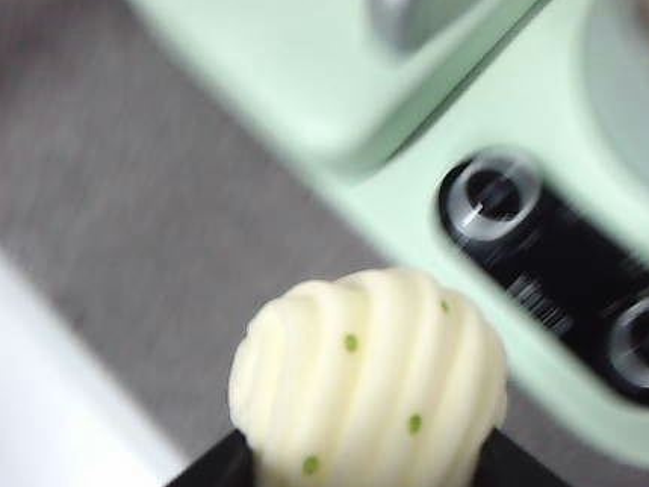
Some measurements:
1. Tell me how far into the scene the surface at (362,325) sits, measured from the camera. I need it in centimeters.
11.2 centimeters
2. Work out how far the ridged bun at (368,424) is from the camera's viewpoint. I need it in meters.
0.107 meters
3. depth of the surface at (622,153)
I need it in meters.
0.269 meters
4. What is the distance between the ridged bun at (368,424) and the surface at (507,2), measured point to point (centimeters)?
23.4 centimeters
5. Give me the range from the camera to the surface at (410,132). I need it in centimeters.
30.2 centimeters
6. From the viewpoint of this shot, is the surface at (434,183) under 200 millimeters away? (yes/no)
No
